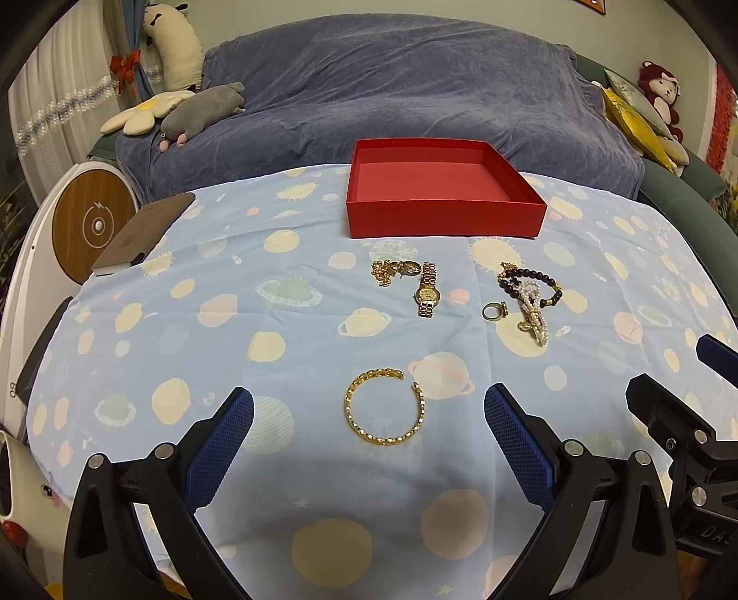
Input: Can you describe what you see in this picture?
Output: Several pieces of jewelry and an open red box lie on a table with a light blue planet-patterned cloth, in front of a covered sofa with plush toys, with dark gripper fingers in the foreground.
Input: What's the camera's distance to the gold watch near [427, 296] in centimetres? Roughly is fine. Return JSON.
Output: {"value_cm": 26}
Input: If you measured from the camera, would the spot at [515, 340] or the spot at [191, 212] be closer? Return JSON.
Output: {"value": "spot at [515, 340]"}
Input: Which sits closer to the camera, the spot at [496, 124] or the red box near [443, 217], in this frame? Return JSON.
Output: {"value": "red box near [443, 217]"}
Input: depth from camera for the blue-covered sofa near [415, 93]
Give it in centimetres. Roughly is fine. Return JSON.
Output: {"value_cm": 92}
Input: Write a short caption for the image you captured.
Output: Jewelry laid out on a planet-print tablecloth beside an empty red box.
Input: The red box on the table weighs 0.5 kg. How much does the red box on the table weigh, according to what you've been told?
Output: 0.5 kg
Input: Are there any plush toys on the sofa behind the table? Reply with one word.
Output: Yes
